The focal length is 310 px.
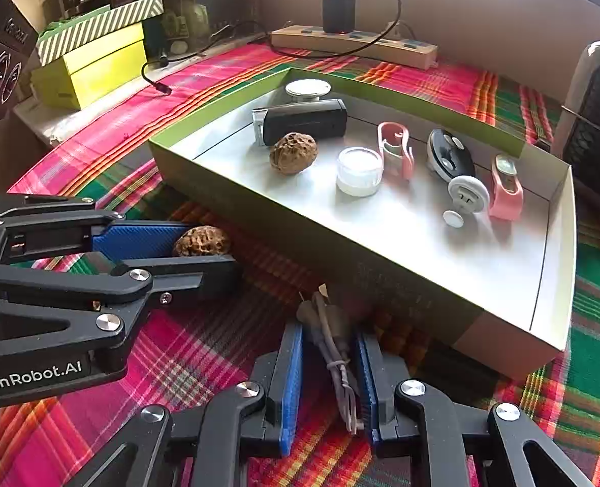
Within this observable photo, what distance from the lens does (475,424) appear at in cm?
6.1

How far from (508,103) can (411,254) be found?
11.80 inches

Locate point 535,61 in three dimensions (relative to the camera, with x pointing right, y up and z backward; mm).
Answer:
(353, 288, -317)

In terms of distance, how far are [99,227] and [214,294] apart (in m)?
0.064

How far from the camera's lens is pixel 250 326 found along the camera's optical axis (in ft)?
0.435

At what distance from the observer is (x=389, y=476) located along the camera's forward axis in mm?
87

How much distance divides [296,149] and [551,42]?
1.507ft

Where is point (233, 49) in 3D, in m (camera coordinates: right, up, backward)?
(-0.120, 0.334, -0.456)

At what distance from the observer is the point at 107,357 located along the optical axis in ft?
0.230

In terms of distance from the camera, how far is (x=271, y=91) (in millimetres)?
243

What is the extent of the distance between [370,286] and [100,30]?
50.0 centimetres

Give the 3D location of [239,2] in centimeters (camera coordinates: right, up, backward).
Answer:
(-13.0, 46.9, -47.1)

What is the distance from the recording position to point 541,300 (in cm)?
11.9

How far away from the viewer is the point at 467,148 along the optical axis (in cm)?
18.6

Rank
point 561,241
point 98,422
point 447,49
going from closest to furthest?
1. point 98,422
2. point 561,241
3. point 447,49

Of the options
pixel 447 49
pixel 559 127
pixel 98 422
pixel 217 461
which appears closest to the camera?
pixel 217 461

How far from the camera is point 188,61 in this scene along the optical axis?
43.7cm

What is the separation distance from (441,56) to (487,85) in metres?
0.120

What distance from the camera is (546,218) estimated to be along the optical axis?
6.29 inches

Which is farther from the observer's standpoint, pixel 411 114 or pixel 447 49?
pixel 447 49

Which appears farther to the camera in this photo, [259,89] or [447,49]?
[447,49]

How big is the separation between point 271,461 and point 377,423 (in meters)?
0.054
